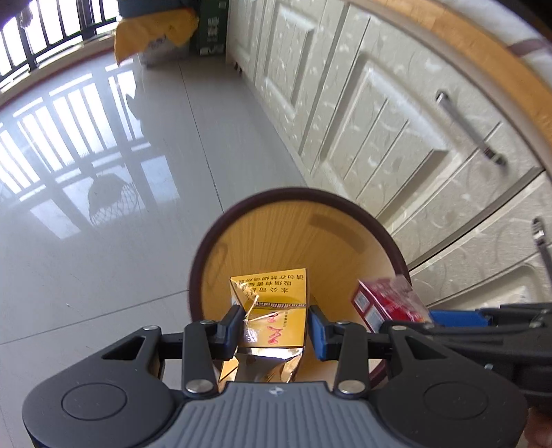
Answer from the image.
- Could you tell me how far apart the spot at pixel x=194, y=400 and the spot at pixel x=104, y=126 really are (millimeters)? Reply in plain English.
- It comes to 950 mm.
- Please identify which of the spot at pixel x=194, y=400 and the spot at pixel x=195, y=339 is nearest the camera. Reply in plain English.
- Going with the spot at pixel x=194, y=400.
- what is distance of the spot at pixel x=104, y=126 to the camera
In millimeters, please. Reply in plain English.
- Somewhere near 659 mm.
- The spot at pixel x=457, y=271: more than 500 mm from the lens or not?
- nope
- From the camera, how far is the spot at pixel x=470, y=346 (millimeters)? Reply in plain English.
- Maybe 81 mm.
- The spot at pixel x=332, y=169 vs the spot at pixel x=461, y=120, which is nearer the lens? Reply in plain English.
- I'd say the spot at pixel x=461, y=120.
- For the log: distance between the spot at pixel x=457, y=271 and the spot at pixel x=461, y=120 (millimeters)? Reply in plain English.
- Best guess: 180 mm.
